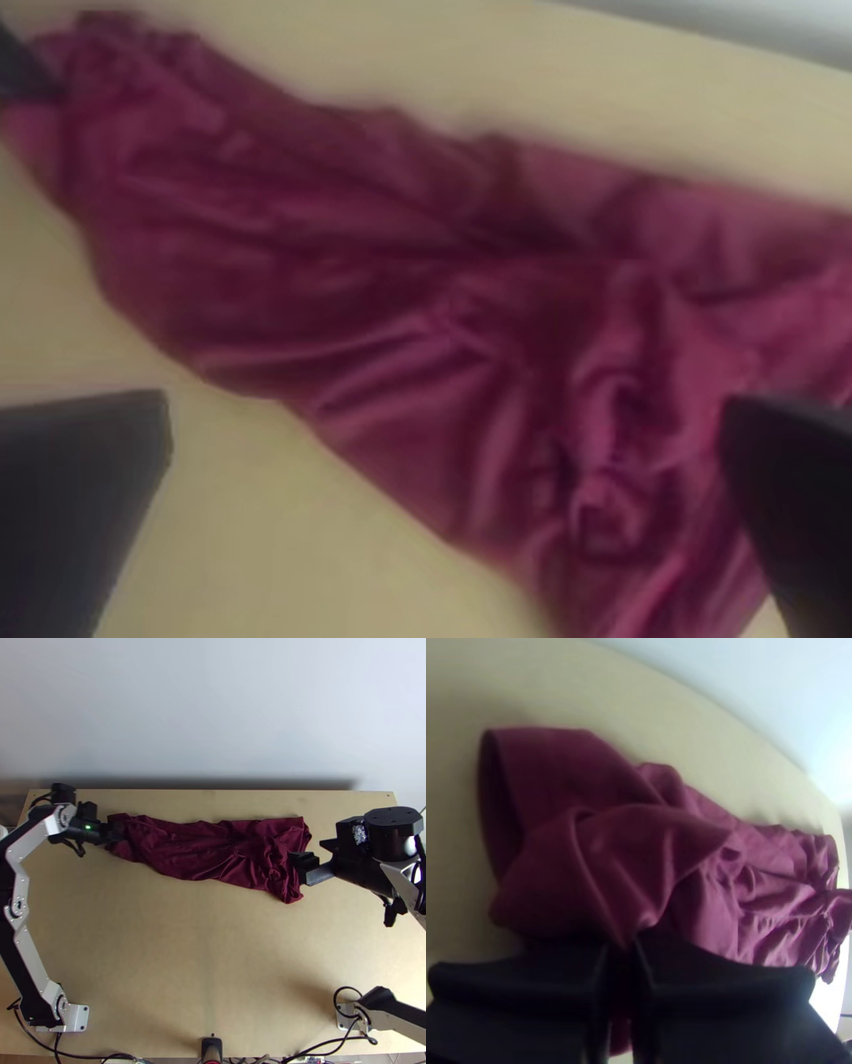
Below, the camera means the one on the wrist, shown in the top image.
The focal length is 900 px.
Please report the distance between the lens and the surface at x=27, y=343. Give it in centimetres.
Approx. 50.8 centimetres.
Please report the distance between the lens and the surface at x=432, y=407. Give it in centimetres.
Approx. 43.3 centimetres.
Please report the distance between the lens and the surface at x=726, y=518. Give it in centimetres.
Approx. 38.4 centimetres.
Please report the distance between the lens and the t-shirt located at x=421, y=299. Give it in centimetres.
Approx. 45.9 centimetres.
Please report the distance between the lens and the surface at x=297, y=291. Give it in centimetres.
Approx. 48.1 centimetres.
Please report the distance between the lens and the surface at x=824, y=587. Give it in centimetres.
Approx. 8.4 centimetres.
